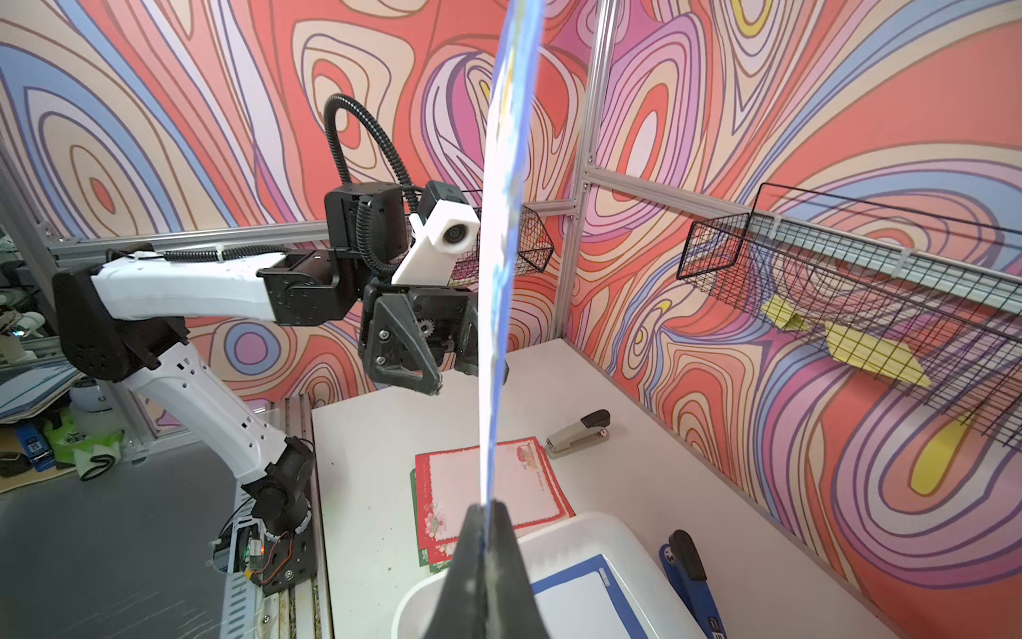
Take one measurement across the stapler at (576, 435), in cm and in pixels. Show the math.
Real size ~ 14.9 cm
Edge pixels: (545, 449), (609, 421)
Size in pixels = sqrt((609 - 545)**2 + (449 - 421)**2) = 70 px
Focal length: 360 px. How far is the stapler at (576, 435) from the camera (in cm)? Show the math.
Depth = focal length * real size / size in pixels = 360 * 14.9 / 70 = 76.6 cm
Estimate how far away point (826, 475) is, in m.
0.593
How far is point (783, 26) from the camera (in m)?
0.533
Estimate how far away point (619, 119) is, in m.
0.815
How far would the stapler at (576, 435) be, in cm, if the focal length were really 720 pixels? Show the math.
Depth = focal length * real size / size in pixels = 720 * 14.9 / 70 = 153.3 cm
